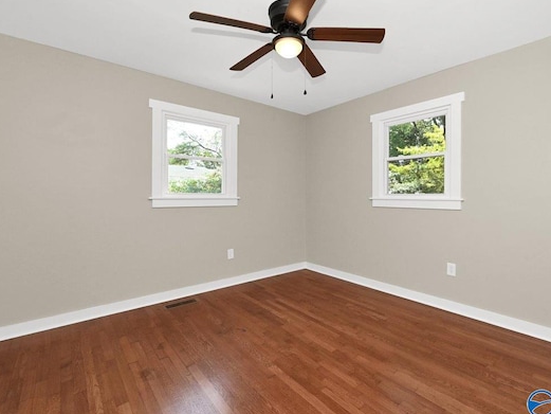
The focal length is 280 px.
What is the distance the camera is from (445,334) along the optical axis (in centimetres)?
238

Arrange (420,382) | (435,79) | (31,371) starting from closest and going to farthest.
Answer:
(420,382)
(31,371)
(435,79)

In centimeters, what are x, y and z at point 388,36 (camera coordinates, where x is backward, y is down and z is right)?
(-234, -149, 100)

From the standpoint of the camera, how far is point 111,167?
10.1ft

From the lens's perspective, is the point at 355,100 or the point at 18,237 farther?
the point at 355,100

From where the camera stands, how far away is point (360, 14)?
81.6 inches

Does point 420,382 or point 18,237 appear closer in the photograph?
point 420,382

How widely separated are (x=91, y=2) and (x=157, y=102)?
3.92ft

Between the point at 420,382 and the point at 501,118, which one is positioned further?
the point at 501,118

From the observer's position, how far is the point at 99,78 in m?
2.99

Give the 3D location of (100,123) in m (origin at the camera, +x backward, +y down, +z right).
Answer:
(-3.01, -0.86, -1.77)

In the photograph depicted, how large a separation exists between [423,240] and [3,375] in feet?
12.4

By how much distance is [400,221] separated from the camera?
3338 millimetres

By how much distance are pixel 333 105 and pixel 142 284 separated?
3.51 m

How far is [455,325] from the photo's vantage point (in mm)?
2525

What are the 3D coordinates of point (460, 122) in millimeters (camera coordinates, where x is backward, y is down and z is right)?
(-2752, -889, 1953)

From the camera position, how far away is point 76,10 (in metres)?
2.23

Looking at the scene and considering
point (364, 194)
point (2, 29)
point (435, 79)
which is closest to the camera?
point (2, 29)

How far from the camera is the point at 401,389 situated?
1.72 metres

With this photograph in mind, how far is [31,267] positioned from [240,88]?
9.38 ft

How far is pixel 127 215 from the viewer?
3178 mm

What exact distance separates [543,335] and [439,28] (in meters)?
2.77

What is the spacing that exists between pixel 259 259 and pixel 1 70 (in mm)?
3317
